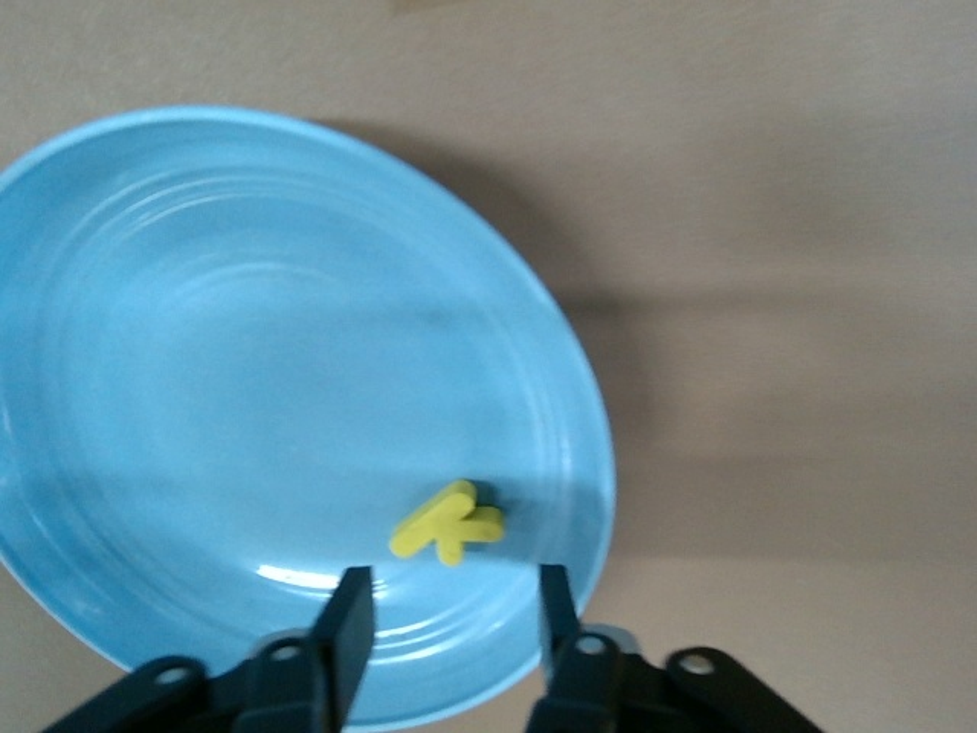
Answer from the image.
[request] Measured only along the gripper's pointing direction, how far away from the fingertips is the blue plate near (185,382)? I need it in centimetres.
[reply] 2.2
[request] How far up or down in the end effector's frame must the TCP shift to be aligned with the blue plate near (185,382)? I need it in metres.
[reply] up 0.058
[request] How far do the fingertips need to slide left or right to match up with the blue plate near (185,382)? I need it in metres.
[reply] left 0.084
